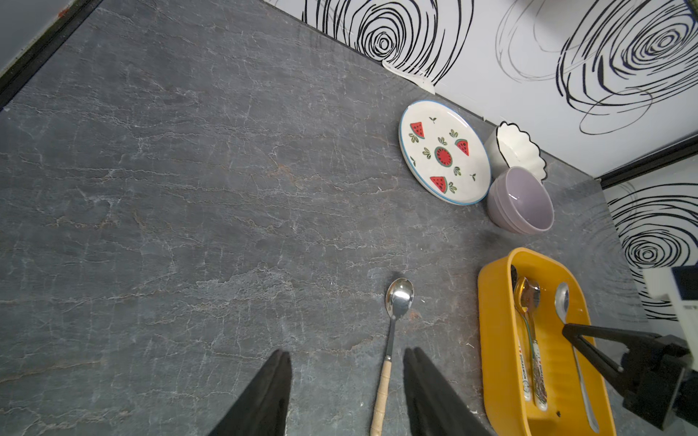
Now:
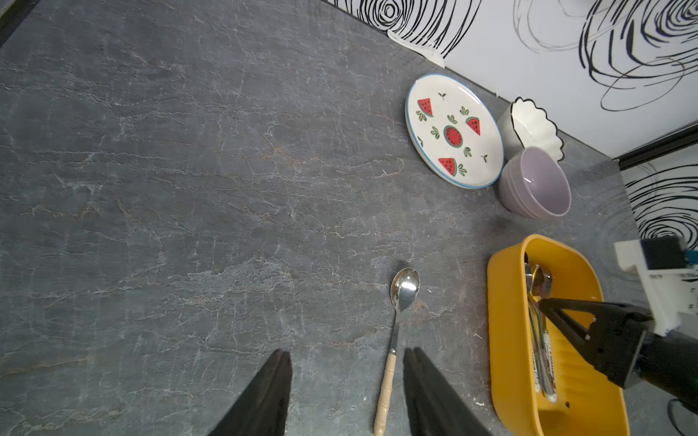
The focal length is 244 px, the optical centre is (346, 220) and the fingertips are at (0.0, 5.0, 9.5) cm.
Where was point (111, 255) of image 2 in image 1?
[126, 264]
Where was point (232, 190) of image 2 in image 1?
[239, 204]
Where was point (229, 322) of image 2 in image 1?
[234, 328]
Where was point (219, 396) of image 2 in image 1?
[223, 399]
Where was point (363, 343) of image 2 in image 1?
[360, 351]
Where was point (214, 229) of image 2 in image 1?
[221, 241]
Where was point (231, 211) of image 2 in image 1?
[238, 224]
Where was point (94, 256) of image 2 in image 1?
[111, 264]
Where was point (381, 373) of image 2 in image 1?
[377, 379]
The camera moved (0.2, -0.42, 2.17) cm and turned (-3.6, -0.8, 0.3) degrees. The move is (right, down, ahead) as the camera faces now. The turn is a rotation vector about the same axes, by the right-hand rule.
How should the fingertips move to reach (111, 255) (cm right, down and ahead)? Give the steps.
Match in image 1: (126, 264)
Lens distortion: small
Without the rotation = (126, 264) rotated by (3.6, 0.8, -0.3) degrees = (134, 249)
Shift in x = 134 − 111 = 23 px
Pixels from centre = 134 − 346 = -212 px
Depth = (focal length × move right − pixels from centre × move ahead) / shift = (244 × 0.2 − (-212) × 2.17) / 23 = (48.8 − (-460.04)) / 23 = 508.84 / 23 = 22.1 cm
Right of the camera ≈ -21.3 cm
Down from the camera ≈ 3.0 cm
Offset = (right, down, depth) − fingertips = (-21.3, 3.0, 22.1) − (0.0, 5.0, 9.5) = (-21.3, -2.0, 12.6) cm
Between the fingers? no
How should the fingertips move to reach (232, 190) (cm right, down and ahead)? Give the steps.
Match in image 1: (239, 204)
Lens distortion: small
Without the rotation = (239, 204) rotated by (3.6, 0.8, -0.3) degrees = (242, 189)
Shift in x = 242 − 232 = 10 px
Pixels from centre = 242 − 346 = -104 px
Depth = (focal length × move right − pixels from centre × move ahead) / shift = (244 × 0.2 − (-104) × 2.17) / 10 = (48.8 − (-225.68)) / 10 = 274.48 / 10 = 27.4 cm
Right of the camera ≈ -12.8 cm
Down from the camera ≈ -3.2 cm
Offset = (right, down, depth) − fingertips = (-12.8, -3.2, 27.4) − (0.0, 5.0, 9.5) = (-12.8, -8.2, 17.9) cm
Between the fingers? no
